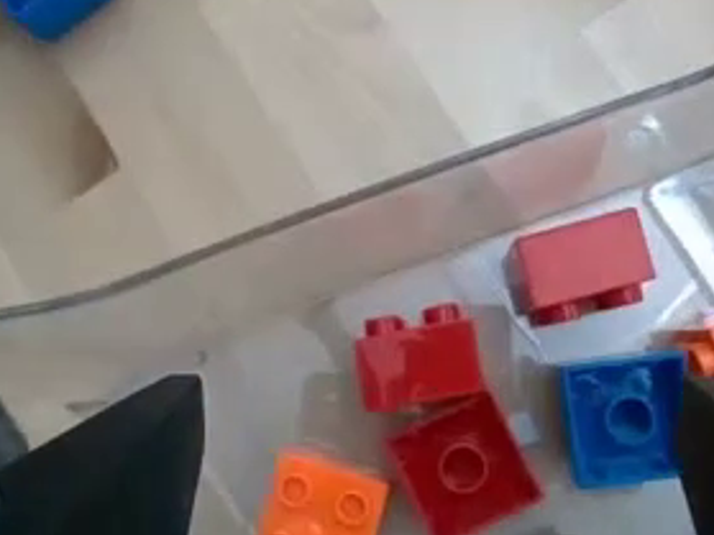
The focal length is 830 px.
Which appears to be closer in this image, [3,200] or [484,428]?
[484,428]

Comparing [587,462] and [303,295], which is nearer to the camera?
[587,462]

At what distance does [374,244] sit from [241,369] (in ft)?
0.183

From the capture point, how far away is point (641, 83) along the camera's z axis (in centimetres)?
24.7

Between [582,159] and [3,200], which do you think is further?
[3,200]

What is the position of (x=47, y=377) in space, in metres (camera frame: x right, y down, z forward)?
(-0.097, 0.035, 0.261)

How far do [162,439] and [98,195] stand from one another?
0.627 feet

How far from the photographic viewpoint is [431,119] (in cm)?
25.4

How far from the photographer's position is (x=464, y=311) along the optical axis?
0.809 ft

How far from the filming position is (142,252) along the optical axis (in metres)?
0.261

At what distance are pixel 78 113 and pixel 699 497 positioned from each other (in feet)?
0.747

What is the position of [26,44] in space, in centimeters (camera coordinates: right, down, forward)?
(-10.9, -7.3, 27.2)

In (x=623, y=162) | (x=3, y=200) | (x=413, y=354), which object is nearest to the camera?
(x=413, y=354)

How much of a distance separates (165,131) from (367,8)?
75 millimetres

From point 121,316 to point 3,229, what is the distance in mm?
49

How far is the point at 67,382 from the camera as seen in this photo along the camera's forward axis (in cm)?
26.0

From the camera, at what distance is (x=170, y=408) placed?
0.301ft

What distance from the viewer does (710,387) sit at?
0.327 ft

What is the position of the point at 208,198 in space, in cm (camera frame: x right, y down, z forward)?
(-4.6, -2.2, 26.0)

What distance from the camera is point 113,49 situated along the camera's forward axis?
0.268 m

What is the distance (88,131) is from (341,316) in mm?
102

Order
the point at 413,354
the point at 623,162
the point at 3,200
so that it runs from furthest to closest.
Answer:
the point at 3,200 > the point at 623,162 > the point at 413,354

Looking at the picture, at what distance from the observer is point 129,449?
81 mm
